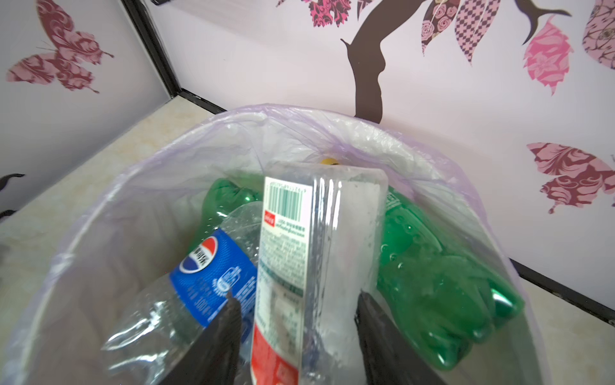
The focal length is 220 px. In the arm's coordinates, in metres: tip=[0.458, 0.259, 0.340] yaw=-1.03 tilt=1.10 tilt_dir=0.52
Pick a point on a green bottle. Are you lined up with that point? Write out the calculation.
Green bottle: pixel (445, 326)
Where the gripper would land if lowered vertically: (300, 311)
Offset right in the picture ≈ 0.079 m
Offset up in the picture ≈ -0.003 m
Picture right, in the arm's axes = (cos(yaw), sin(yaw)) = (cos(-1.03), sin(-1.03)) = (0.515, -0.857)
Picture up, in the arm's axes = (-sin(yaw), cos(yaw)) = (0.857, 0.515)
Move = offset right × picture right + offset up × picture up = 0.079 × (0.515, -0.857) + (-0.003) × (0.857, 0.515) = (0.038, -0.069) m
New position = tip + move = (0.458, 0.259) + (0.038, -0.069) = (0.496, 0.190) m
Distance to move = √(0.038² + (-0.069)²) = 0.079 m
Lined up (within 0.02 m)? 0.079 ≥ 0.02, so no
